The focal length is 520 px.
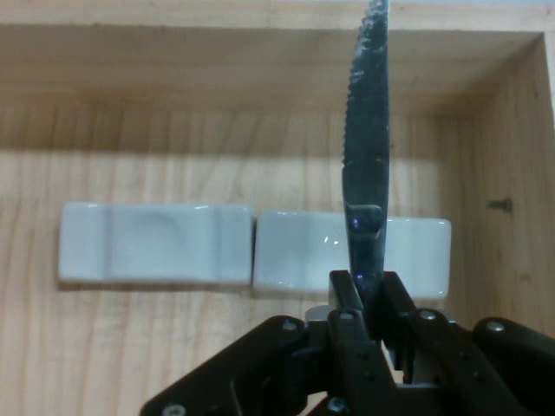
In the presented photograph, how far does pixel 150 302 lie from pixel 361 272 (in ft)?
0.541

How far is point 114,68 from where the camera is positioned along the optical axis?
0.287 metres

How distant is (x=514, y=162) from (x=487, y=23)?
0.071m

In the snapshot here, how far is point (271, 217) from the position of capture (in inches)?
11.54

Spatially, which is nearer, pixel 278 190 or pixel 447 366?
pixel 447 366

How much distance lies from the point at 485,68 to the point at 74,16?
0.204m

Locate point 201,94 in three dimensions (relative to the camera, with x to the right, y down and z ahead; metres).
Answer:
(-0.045, -0.067, 0.312)

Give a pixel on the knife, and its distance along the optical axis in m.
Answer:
(368, 130), 0.176 m

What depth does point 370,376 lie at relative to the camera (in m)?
0.104

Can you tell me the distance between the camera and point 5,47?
272 mm

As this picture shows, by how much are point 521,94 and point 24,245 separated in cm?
28.5

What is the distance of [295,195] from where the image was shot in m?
0.318

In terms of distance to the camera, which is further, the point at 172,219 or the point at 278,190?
the point at 278,190

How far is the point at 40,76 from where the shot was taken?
300 mm

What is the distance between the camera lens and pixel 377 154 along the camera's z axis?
17.6cm

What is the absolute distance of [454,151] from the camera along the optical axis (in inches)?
12.76

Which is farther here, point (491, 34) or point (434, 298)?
point (434, 298)

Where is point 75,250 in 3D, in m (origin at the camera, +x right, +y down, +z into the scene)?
(-0.112, 0.024, 0.293)
